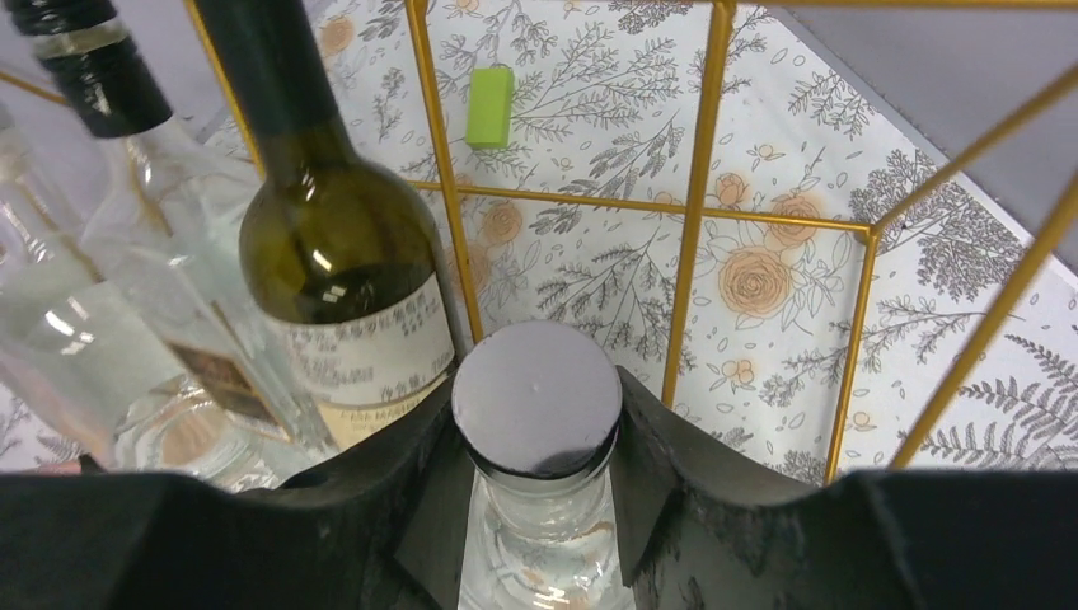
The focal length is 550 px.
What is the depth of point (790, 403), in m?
0.304
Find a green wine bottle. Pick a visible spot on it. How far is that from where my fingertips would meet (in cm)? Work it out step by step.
Where the fingertips would meet: pixel (541, 379), depth ≈ 14.9 cm
Green wine bottle: pixel (346, 273), depth ≈ 17.8 cm
Ahead = object depth − fingertip depth = 17.8 − 14.9 = 2.9 cm
Right of the fingertips ≈ -6.3 cm
Down from the fingertips ≈ -3.0 cm
Distance = √(ahead² + right² + down²) = √(2.9² + (-6.3)² + (-3.0)²) = 7.6 cm
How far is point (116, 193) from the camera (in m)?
0.214
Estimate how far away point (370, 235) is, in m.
0.179
